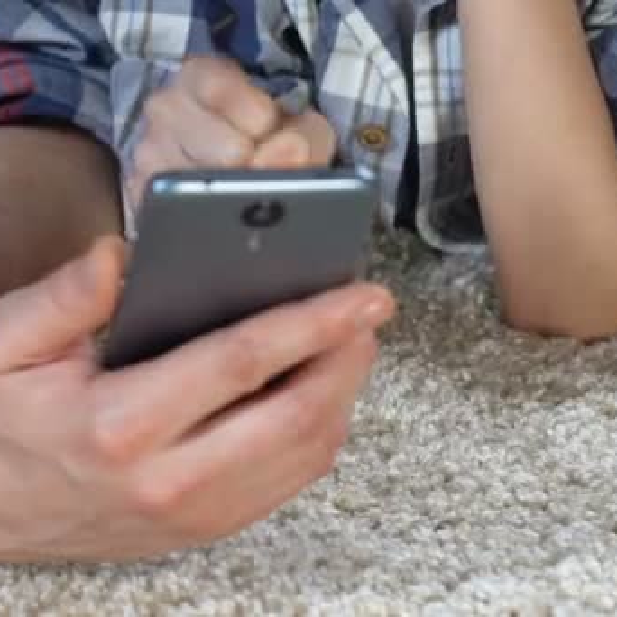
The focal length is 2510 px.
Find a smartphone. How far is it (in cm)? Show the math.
Position in the image: (237, 249)
Edges: (107, 336), (374, 188)
Size in pixels = sqrt((374 - 107)^2 + (336 - 188)^2) = 305 px
True size: about 9.3 cm
Depth = focal length * true size / size in pixels = 2510 * 9.3 / 305 = 76.5 cm
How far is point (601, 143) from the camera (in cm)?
106.6
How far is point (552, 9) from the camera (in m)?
1.055
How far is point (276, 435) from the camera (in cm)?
79.3
